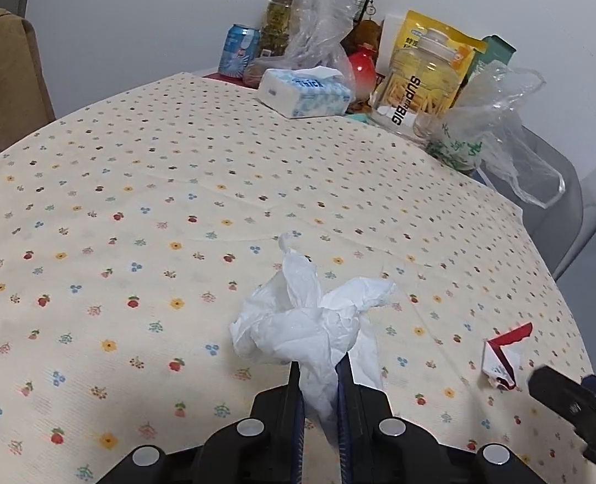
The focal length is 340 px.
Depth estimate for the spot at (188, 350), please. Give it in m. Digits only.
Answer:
0.164
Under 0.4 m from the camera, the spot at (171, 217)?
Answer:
Yes
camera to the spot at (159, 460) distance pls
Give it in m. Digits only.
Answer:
0.058
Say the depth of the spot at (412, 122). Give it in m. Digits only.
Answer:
0.528
